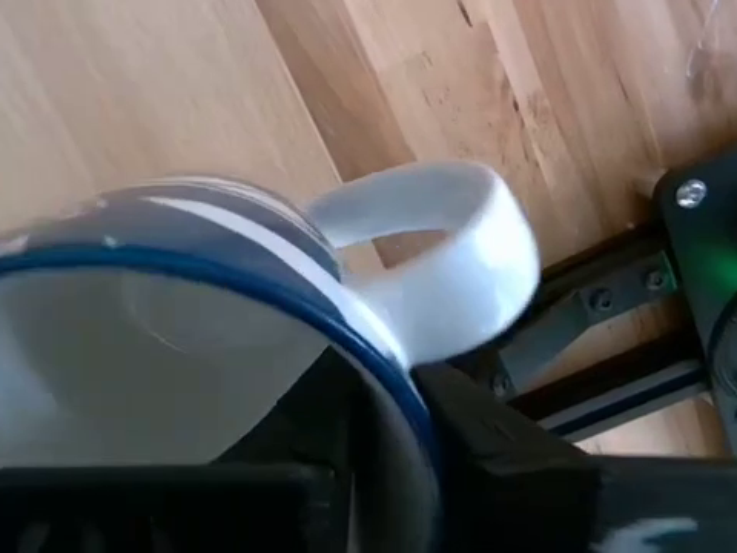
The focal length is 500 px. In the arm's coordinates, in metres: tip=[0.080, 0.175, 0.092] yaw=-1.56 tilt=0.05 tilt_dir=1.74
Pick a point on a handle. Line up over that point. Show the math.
Handle: pixel (447, 300)
Spot straight below the gripper: (380, 362)
Gap right in the image ≈ 0.011 m
Gap up in the image ≈ 0.018 m
Image right, in the arm's axes = (cos(yaw), sin(yaw)) = (cos(-1.56), sin(-1.56)) = (0.011, -1.000)
Image up, in the arm's axes = (-sin(yaw), cos(yaw)) = (1.000, 0.011)
Move = gap right × image right + gap up × image up = 0.011 × (0.011, -1.000) + 0.018 × (1.000, 0.011) = (0.018, -0.011) m
Goal = tip + move = (0.080, 0.175) + (0.018, -0.011) = (0.098, 0.164) m
Distance to move = √(0.018² + (-0.011)²) = 0.021 m
Lined up before the move (within 0.02 m)? 0.021 ≥ 0.02, so no
